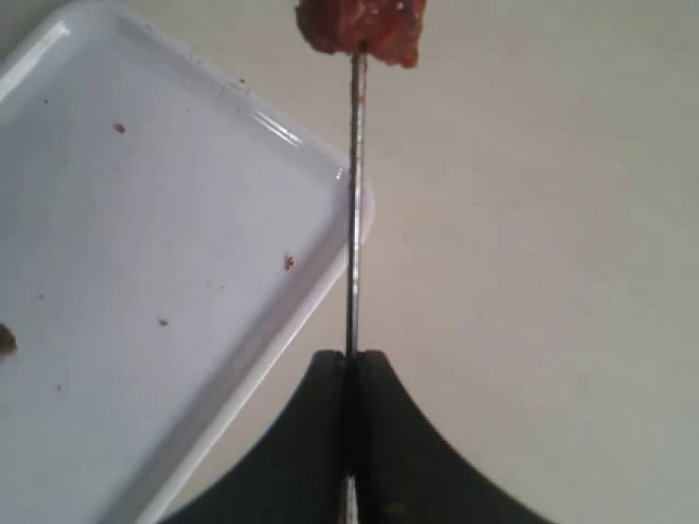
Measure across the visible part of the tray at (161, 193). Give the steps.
Actual span ~ 20.8 cm
Edge pixels: (173, 40), (173, 497)
Span in the image = 497 - 40 = 457 px
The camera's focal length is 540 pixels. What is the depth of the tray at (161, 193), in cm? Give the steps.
Distance from the camera = focal length * actual span / span in the image = 540 * 20.8 / 457 = 24.6 cm
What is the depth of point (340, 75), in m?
0.264
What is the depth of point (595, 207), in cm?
24.3
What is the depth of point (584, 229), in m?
0.241
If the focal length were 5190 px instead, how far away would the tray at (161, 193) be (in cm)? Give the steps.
Distance from the camera = focal length * actual span / span in the image = 5190 * 20.8 / 457 = 236.2 cm
